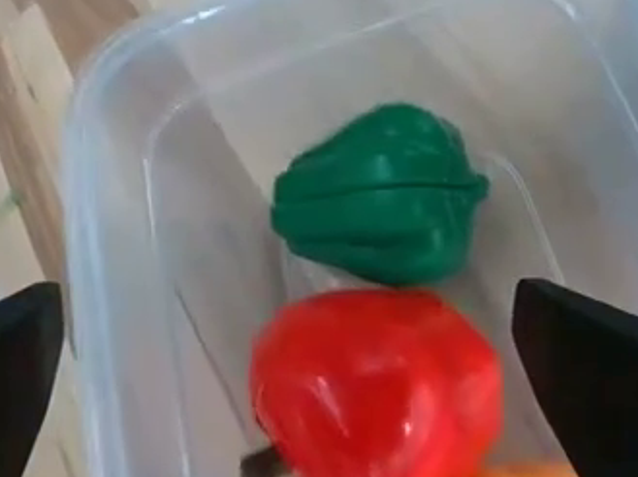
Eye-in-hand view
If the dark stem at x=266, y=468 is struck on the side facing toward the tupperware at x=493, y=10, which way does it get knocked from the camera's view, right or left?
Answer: Left
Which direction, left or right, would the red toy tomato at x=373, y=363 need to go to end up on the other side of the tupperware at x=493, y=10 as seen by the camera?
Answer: Right
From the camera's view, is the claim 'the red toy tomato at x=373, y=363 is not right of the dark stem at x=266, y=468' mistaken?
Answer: Yes
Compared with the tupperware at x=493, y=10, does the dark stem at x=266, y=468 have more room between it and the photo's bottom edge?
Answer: No
